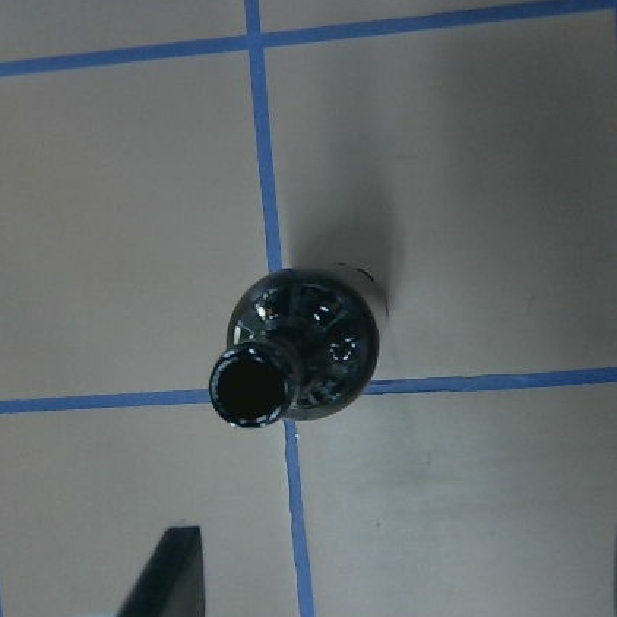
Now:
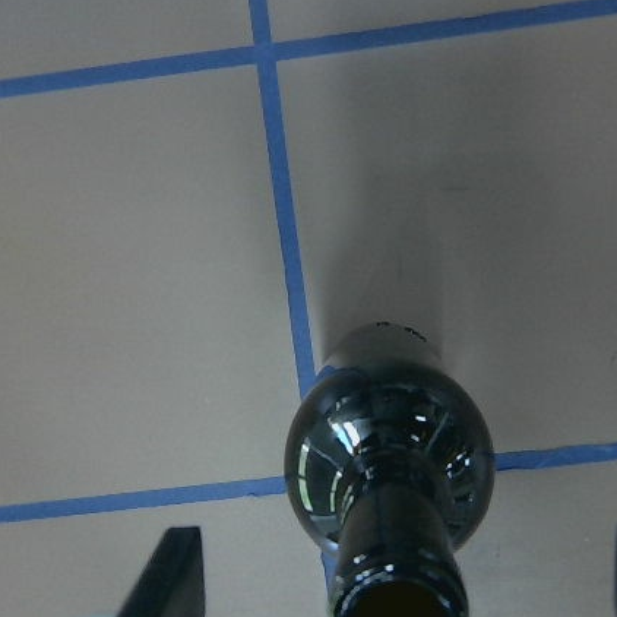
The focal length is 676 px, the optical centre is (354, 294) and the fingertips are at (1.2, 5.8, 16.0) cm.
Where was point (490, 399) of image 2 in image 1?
[424, 331]
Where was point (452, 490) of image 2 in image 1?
[337, 358]
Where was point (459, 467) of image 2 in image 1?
[347, 347]
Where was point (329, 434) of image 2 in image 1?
[256, 315]
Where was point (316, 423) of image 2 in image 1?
[248, 309]
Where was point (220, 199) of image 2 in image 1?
[215, 159]
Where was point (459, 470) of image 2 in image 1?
[347, 349]
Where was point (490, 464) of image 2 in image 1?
[372, 351]
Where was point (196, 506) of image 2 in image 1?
[187, 407]
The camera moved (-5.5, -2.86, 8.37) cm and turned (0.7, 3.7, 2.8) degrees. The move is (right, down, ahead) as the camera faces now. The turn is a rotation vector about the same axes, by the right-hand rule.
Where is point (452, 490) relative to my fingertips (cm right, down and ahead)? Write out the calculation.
In image 1: (337, 358)
Lens distortion: small
With the camera's turn undone = (337, 358) rotated by (-0.7, -3.7, -2.8) degrees = (297, 368)
Disparity in x = 297 - 452 = -155 px
Pixels from centre = 297 - 354 = -57 px
Depth = (focal length * move right - pixels from centre * move ahead) / disparity = (676 * (-5.5) - (-57) * 8.37) / (-155) = (-3718 - (-477.09)) / (-155) = -3240.91 / (-155) = 20.9 cm
Right of the camera = (x - centre x) * depth / focal length = (452 - 354) * 20.9 / 676 = 3.0 cm
Down from the camera = (y - centre y) * depth / focal length = (490 - 294) * 20.9 / 676 = 6.1 cm
Offset = (right, down, depth) - fingertips = (3.0, 6.1, 20.9) - (1.2, 5.8, 16.0) = (1.8, 0.3, 4.9) cm
If I closed now, would that point be between the fingertips? no
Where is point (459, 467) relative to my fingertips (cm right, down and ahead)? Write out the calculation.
In image 1: (347, 347)
Lens distortion: small
With the camera's turn undone = (347, 347) rotated by (-0.7, -3.7, -2.8) degrees = (306, 357)
Disparity in x = 306 - 459 = -153 px
Pixels from centre = 306 - 354 = -48 px
Depth = (focal length * move right - pixels from centre * move ahead) / disparity = (676 * (-5.5) - (-48) * 8.37) / (-153) = (-3718 - (-401.76)) / (-153) = -3316.24 / (-153) = 21.7 cm
Right of the camera = (x - centre x) * depth / focal length = (459 - 354) * 21.7 / 676 = 3.4 cm
Down from the camera = (y - centre y) * depth / focal length = (467 - 294) * 21.7 / 676 = 5.6 cm
Offset = (right, down, depth) - fingertips = (3.4, 5.6, 21.7) - (1.2, 5.8, 16.0) = (2.2, -0.2, 5.7) cm
If I closed now, would that point be between the fingertips? no
